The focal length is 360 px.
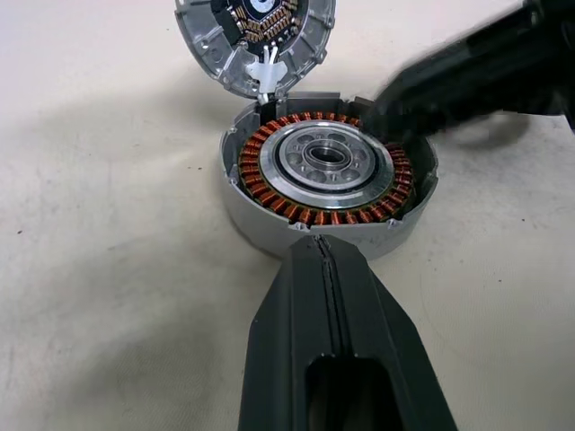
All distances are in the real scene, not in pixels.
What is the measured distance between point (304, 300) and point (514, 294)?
11.7 centimetres

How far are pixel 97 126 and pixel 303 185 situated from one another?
130 millimetres

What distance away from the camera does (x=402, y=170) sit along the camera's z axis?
156 millimetres

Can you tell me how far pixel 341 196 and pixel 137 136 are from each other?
4.80 inches

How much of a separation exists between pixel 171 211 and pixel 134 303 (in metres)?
0.046

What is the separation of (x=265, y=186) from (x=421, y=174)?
0.069m

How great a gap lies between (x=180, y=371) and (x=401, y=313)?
0.267 ft

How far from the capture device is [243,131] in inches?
6.74

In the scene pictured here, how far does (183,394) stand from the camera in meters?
0.112

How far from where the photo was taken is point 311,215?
0.137 m

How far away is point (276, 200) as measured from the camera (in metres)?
0.144

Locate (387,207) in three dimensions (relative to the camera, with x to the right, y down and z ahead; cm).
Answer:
(4.0, -0.4, 14.1)

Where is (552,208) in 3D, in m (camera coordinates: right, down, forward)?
(0.133, -0.005, 0.175)

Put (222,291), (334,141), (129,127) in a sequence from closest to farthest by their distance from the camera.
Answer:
(222,291), (334,141), (129,127)

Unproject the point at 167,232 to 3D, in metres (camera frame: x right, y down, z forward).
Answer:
(-0.052, 0.006, 0.153)

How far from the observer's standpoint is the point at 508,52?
0.126 meters

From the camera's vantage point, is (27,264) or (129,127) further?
(129,127)

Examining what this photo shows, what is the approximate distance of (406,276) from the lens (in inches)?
5.75

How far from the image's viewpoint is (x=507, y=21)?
12.6cm

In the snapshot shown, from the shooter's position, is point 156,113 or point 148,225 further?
point 156,113

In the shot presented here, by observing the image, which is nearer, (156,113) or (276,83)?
(276,83)

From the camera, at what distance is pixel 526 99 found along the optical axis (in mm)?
137

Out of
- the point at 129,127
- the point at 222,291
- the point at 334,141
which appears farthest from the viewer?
the point at 129,127
